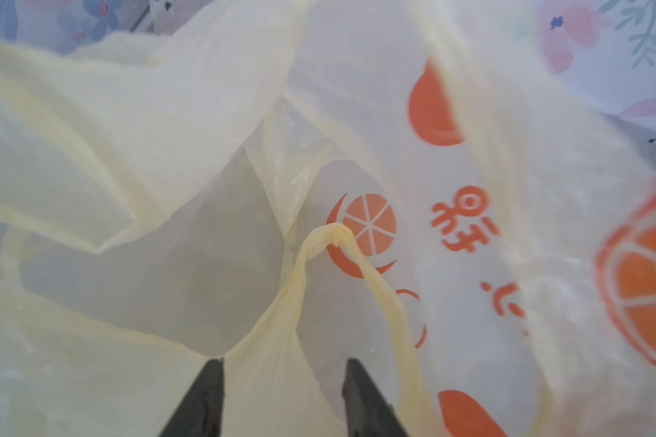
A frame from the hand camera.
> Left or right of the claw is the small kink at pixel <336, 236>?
Right!
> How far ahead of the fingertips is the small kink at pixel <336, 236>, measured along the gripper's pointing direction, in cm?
Approx. 15.7 centimetres.
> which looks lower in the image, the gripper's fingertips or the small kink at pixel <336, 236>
The gripper's fingertips.
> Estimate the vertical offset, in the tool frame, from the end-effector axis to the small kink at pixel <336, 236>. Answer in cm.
Down 6.8 centimetres.
